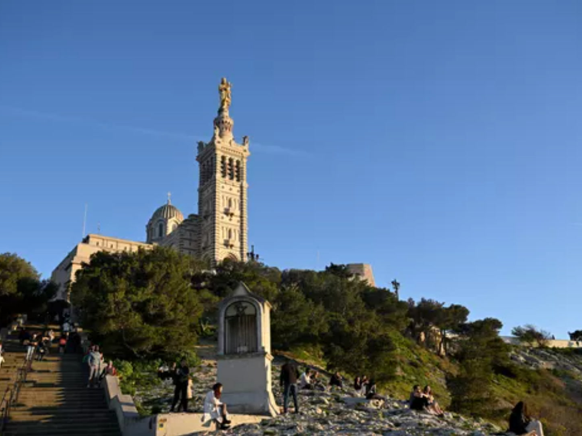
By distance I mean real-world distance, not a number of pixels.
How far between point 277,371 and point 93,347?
8529mm

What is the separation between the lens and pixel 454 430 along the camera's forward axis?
49.2ft

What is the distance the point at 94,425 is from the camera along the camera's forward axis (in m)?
17.0

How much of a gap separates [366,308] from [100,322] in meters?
29.2

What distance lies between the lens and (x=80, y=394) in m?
20.4

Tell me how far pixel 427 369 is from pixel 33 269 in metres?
33.2

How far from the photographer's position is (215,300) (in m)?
41.9

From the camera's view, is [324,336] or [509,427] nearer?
[509,427]

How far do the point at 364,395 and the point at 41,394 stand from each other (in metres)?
11.6

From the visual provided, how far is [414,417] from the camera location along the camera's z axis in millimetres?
16710

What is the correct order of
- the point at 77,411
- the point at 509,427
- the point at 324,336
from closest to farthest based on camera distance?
the point at 509,427
the point at 77,411
the point at 324,336

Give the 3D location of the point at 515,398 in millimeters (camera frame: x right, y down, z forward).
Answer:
(18900, 15246, 49304)

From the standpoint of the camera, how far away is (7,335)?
1410 inches

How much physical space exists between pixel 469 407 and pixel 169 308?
1562 cm

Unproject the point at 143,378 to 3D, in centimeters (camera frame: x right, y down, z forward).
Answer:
(-626, 683, 2569)

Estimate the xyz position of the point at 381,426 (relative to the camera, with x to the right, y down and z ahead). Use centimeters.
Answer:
(230, 530, 1504)

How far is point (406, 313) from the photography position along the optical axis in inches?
2299

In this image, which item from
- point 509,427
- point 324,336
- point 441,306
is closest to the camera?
point 509,427

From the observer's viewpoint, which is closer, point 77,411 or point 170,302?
point 77,411

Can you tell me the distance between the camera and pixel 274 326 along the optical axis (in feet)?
113

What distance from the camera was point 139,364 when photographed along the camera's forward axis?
94.1ft

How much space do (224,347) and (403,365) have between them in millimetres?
30703
